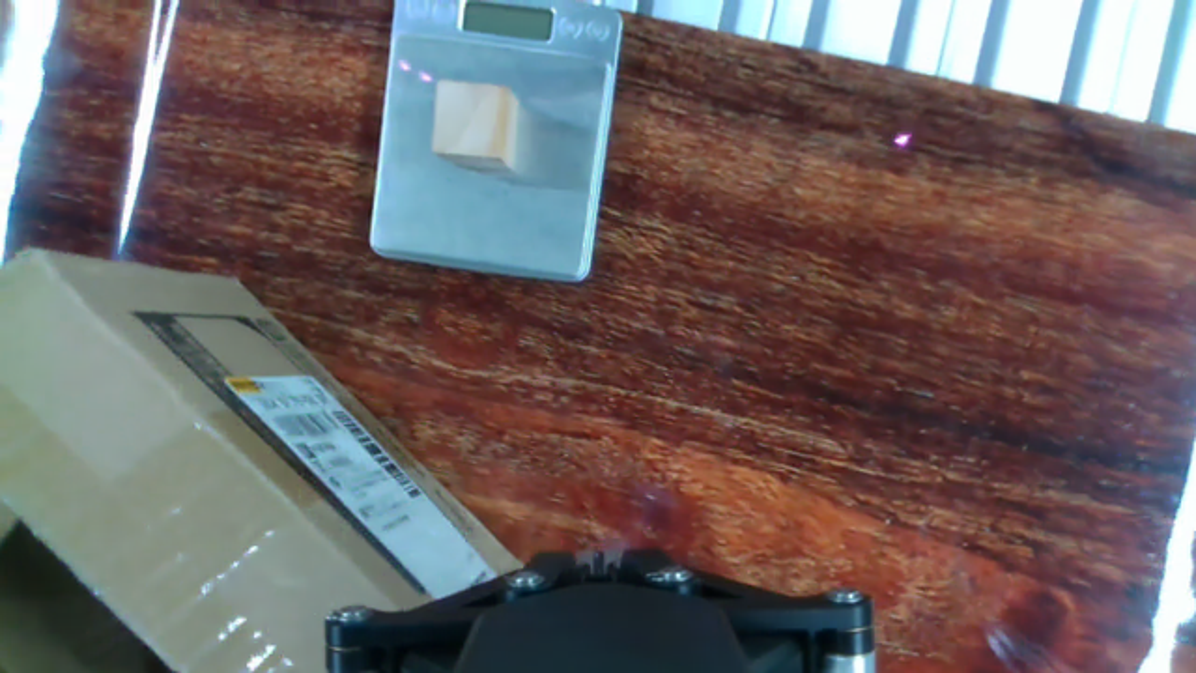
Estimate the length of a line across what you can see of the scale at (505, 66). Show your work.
Physical size ≈ 10.6 cm
Edges: (384, 118), (607, 145)
Apparent size = √((607 - 384)² + (145 - 118)²) = 225 px
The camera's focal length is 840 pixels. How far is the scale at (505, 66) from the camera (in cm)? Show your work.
Depth = focal length × physical size / apparent size = 840 × 10.6 / 225 = 39.6 cm
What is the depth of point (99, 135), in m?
0.425
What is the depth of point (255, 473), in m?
0.276
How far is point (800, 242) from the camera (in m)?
0.402
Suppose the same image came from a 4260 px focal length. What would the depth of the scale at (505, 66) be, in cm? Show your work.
Depth = focal length × physical size / apparent size = 4260 × 10.6 / 225 = 200.7 cm
